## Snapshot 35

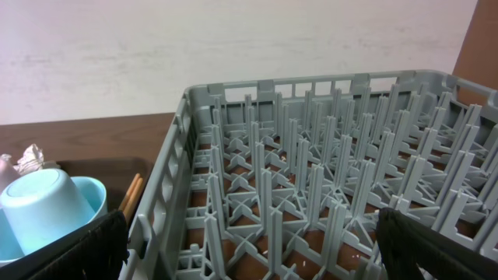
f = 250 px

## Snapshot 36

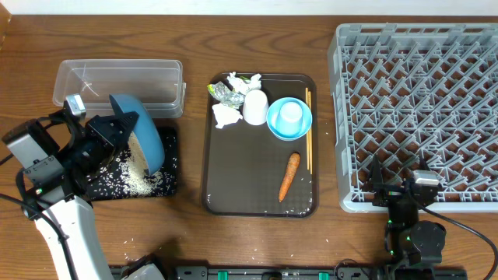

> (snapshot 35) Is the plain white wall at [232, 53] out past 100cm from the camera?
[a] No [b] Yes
[a]
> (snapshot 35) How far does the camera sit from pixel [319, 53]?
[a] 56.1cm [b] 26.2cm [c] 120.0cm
[a]
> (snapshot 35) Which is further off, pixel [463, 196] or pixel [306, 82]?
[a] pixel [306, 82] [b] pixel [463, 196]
[a]
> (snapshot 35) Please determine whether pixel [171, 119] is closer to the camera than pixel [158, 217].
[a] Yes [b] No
[b]
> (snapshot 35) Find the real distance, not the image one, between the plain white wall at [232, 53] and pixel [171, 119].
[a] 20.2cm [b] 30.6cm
[a]
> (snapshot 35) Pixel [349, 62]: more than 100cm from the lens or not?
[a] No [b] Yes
[a]
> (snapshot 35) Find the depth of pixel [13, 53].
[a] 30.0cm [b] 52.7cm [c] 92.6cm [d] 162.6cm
[b]
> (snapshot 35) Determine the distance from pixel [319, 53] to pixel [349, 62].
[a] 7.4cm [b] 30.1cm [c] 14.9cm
[a]
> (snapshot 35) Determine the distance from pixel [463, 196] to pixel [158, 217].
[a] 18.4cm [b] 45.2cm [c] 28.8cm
[c]
